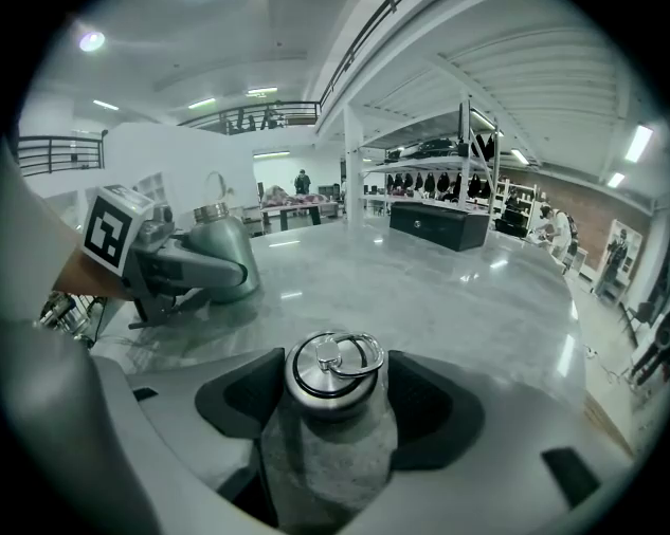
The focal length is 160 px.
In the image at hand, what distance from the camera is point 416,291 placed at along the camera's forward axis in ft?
0.61

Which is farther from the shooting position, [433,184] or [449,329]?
[433,184]

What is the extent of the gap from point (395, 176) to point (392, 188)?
0.835 feet

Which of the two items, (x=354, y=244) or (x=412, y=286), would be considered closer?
(x=412, y=286)

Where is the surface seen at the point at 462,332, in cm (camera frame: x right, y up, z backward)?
(12.2, -6.2, -12.2)

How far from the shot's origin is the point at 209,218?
0.16m

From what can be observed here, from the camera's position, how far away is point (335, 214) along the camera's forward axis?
6447 millimetres

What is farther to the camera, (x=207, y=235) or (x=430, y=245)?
(x=430, y=245)

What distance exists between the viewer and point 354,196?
2774mm

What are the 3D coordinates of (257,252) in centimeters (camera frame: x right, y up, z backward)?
(-18.4, 3.7, -35.9)

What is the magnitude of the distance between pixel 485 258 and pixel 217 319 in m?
0.47

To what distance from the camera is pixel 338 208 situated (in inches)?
247.50

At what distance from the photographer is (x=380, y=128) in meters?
3.56

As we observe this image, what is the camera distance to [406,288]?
19.5 centimetres

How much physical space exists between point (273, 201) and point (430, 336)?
1.77 m

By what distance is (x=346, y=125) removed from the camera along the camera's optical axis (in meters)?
2.26

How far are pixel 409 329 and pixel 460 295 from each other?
0.330 feet
